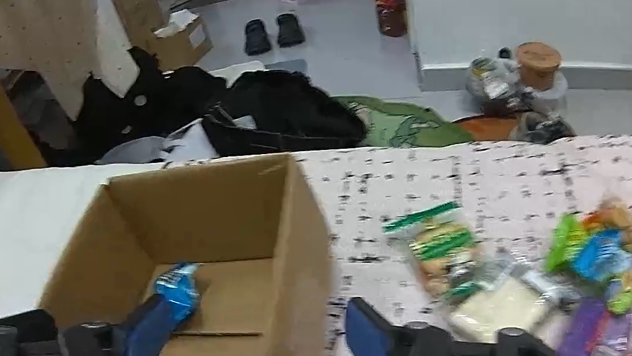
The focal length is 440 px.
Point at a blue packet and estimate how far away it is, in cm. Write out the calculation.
Position in the image: (177, 287)
Edges: (170, 269), (195, 308)
Apparent size = √((195 - 170)² + (308 - 269)²) = 46 px
Real size ≈ 3.5 cm
Depth = focal length · real size / apparent size = 440 · 3.5 / 46 = 33.5 cm
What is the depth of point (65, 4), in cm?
92.8
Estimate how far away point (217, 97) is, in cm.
118.1
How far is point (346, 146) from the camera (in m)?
1.07
